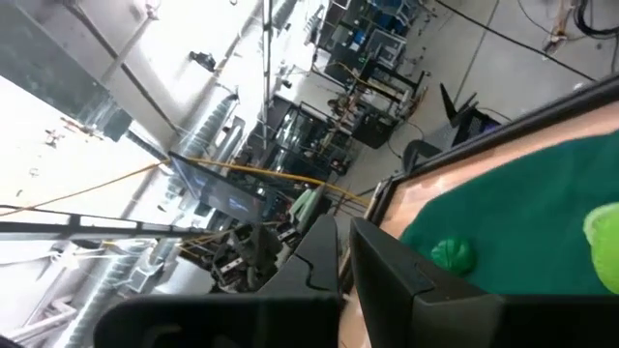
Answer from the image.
<question>To slide the light green toy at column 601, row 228 to the horizontal centre of the photo, which way should it move, left or right?</question>
<answer>left</answer>
<question>To move the light green toy off the picture by the shortest route, should it be slid right or left?</question>
<answer>right</answer>
